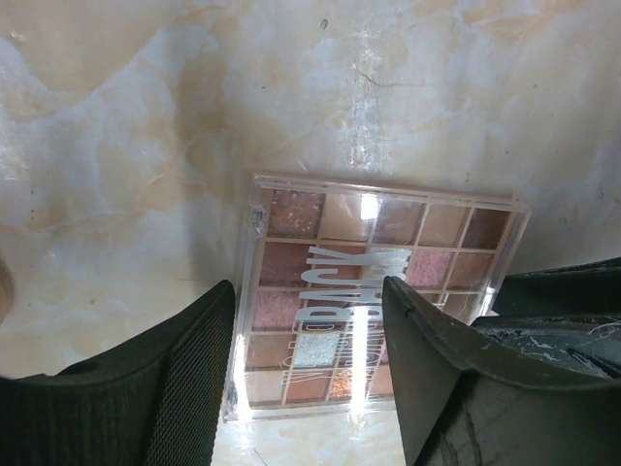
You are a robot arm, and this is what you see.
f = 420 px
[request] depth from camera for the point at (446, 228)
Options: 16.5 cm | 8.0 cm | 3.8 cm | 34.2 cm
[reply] 16.5 cm
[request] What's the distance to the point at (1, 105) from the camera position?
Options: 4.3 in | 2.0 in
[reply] 4.3 in
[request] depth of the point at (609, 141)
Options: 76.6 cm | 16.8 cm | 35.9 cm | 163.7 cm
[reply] 16.8 cm
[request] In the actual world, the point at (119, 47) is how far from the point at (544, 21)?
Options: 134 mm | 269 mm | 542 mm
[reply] 134 mm
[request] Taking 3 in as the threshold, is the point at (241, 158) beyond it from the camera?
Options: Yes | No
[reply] Yes
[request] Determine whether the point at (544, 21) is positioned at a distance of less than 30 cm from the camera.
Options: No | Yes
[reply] Yes
